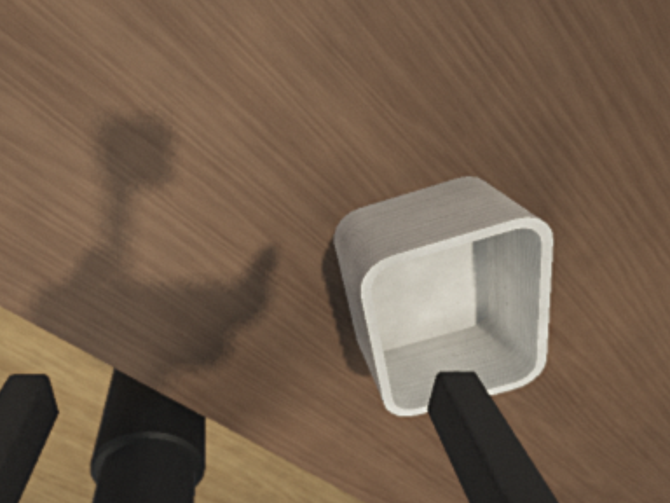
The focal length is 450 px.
Prompt: What is the distance between the camera and point <128, 213>?
Options: 24.2cm | 35.6cm
Response: 24.2cm

Prompt: What is the distance between the camera and the bin located at <447, 290>?
Options: 10.7cm | 56.9cm | 18.7cm | 32.6cm
Response: 32.6cm

Prompt: What is the distance between the camera and point <288, 179>?
Options: 78.7cm | 45.0cm | 14.7cm | 25.8cm
Response: 25.8cm

Prompt: What is the distance between the camera and point <459, 240>?
Options: 50.3cm | 23.8cm | 73.0cm | 34.6cm
Response: 23.8cm

